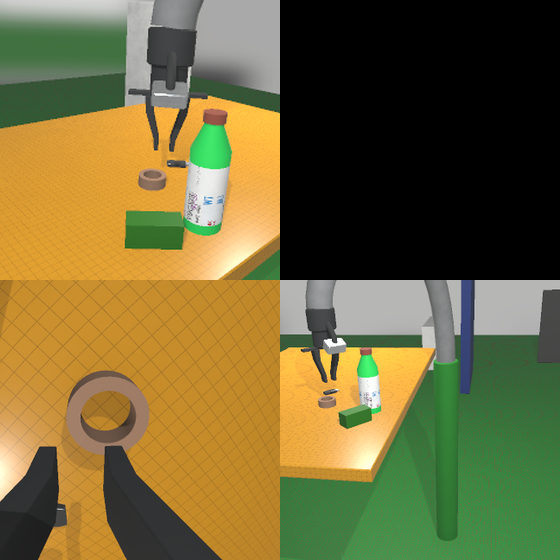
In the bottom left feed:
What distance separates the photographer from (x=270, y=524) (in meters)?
0.25

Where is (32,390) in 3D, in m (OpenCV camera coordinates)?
(-0.066, -0.019, 0.154)

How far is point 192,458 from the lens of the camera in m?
0.20

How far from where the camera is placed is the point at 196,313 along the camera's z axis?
159 millimetres

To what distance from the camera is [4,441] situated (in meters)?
0.16

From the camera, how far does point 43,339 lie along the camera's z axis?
0.476ft

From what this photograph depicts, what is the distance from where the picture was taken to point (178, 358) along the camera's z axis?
0.17 meters

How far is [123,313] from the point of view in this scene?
0.493 feet

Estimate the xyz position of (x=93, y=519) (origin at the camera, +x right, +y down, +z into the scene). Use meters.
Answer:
(-0.035, 0.080, 0.200)

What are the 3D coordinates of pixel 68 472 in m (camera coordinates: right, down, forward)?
(-0.049, 0.037, 0.180)

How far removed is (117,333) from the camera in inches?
6.05

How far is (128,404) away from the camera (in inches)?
6.74
